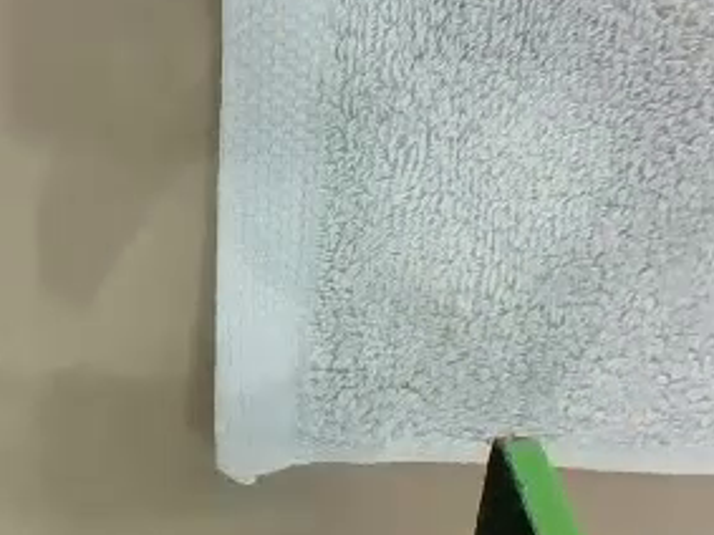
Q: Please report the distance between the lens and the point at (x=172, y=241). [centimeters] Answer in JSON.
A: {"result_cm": 15.9}
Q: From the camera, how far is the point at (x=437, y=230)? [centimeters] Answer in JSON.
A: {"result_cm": 16.2}
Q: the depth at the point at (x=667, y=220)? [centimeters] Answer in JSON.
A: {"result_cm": 16.5}
